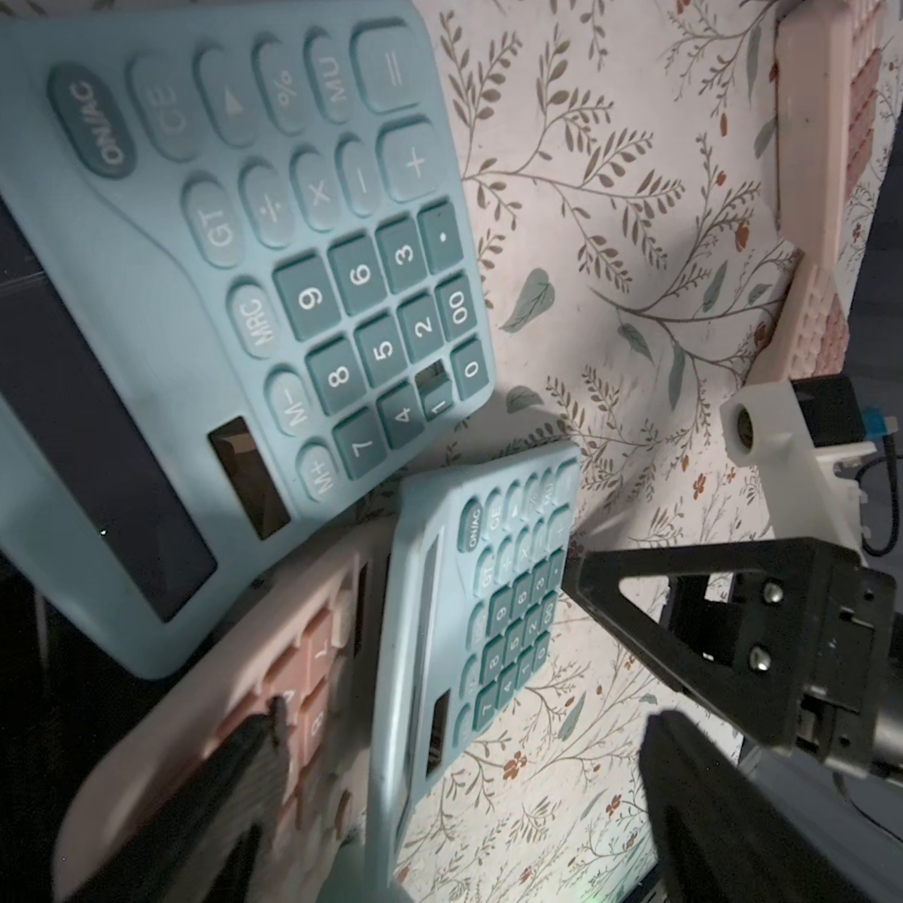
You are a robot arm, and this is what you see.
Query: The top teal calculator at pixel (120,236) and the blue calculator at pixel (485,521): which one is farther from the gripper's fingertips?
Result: The top teal calculator
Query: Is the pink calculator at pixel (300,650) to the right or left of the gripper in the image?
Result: Left
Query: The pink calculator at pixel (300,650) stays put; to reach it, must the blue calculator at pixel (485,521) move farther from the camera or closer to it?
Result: Closer
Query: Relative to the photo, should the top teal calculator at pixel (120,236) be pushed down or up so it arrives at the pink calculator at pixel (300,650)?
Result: Down
